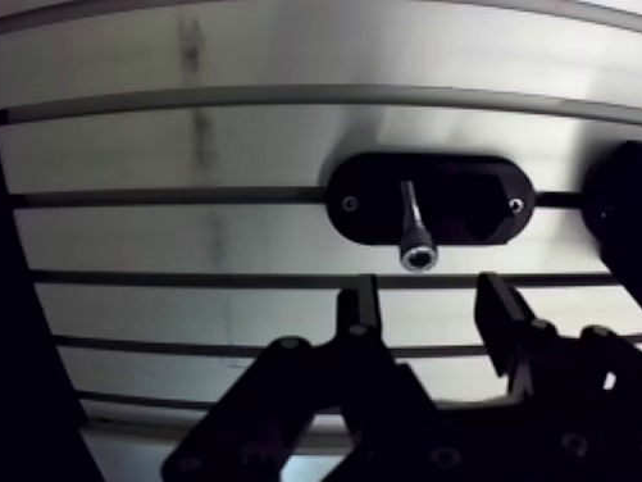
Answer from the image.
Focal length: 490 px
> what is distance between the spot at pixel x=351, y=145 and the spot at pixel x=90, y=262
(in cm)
approx 16.1 centimeters
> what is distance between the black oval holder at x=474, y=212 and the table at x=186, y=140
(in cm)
approx 14.3 centimeters
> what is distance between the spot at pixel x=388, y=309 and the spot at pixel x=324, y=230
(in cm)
approx 6.0 centimeters
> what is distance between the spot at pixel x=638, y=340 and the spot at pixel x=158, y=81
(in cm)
approx 33.7 centimeters
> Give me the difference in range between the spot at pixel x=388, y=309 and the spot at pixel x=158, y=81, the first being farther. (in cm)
Roughly 5.6 centimeters.
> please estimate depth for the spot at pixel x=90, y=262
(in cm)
That's 26.2 centimeters.
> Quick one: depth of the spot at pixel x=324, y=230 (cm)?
The depth is 24.9 centimeters.
